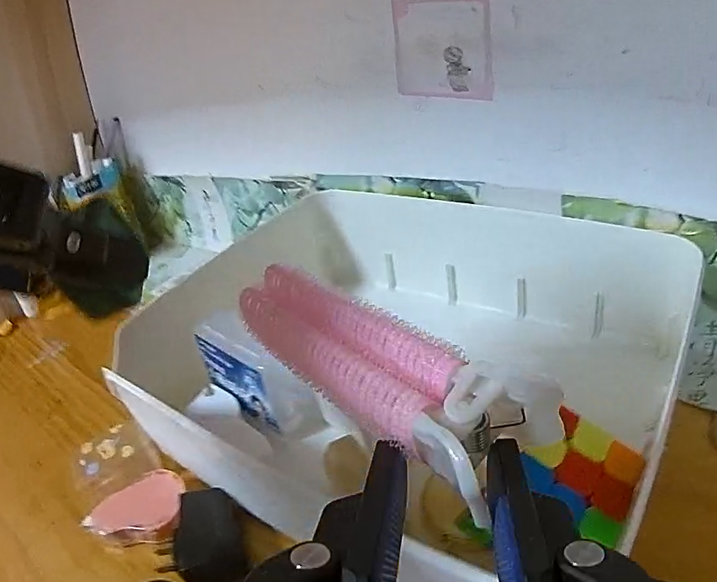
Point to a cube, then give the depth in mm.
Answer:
(587,476), 186 mm

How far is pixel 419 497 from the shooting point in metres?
0.23

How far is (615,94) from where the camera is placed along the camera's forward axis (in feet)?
0.86

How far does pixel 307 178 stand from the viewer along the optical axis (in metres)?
0.45

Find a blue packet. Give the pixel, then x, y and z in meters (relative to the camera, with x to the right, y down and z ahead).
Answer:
[239, 380], at (-0.078, 0.056, 0.324)

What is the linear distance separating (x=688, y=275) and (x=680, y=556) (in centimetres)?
16.2

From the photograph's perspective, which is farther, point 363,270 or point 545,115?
point 363,270

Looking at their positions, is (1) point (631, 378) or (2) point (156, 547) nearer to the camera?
(2) point (156, 547)

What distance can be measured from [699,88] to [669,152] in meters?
0.04

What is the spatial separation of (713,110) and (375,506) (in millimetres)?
276

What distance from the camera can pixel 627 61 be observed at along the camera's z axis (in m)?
0.25

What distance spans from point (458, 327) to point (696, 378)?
18.0 centimetres

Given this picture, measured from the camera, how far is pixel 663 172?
26.5 cm

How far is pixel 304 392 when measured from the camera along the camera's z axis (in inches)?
12.45

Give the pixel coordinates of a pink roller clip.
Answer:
[361,342]

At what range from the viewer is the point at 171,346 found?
0.35 meters

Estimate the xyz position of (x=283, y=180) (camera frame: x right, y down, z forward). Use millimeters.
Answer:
(-70, -100, 467)

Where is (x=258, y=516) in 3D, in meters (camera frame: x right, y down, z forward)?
(-0.061, 0.127, 0.274)

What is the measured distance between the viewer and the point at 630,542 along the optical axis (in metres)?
0.13

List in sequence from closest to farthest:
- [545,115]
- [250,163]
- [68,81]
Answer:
[545,115] → [250,163] → [68,81]
